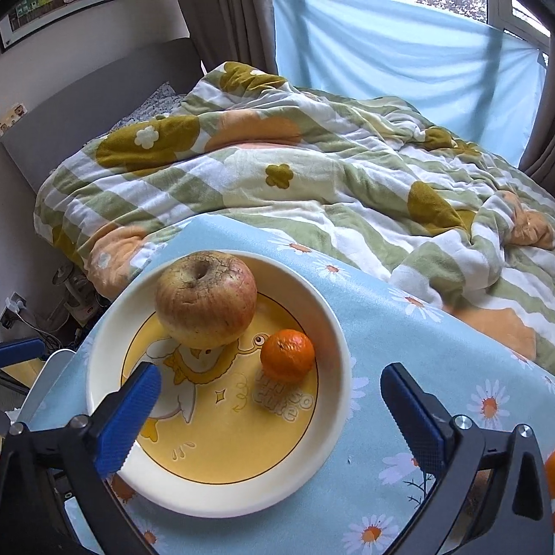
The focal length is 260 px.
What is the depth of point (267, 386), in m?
0.183
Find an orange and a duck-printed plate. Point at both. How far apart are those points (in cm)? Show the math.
Orange: pixel (288, 355), depth: about 16.3 cm
Duck-printed plate: pixel (229, 440), depth: about 16.4 cm
Gap across the image: about 7.7 cm
Depth gap = 16.4 - 16.3 = 0.1 cm
Distance = sqrt(gap across the image^2 + depth gap^2) = sqrt(7.7^2 + 0.1^2) = 7.7 cm
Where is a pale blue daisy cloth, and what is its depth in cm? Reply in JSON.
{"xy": [369, 488], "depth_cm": 13.9}
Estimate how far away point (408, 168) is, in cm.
51.0
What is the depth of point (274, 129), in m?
0.623
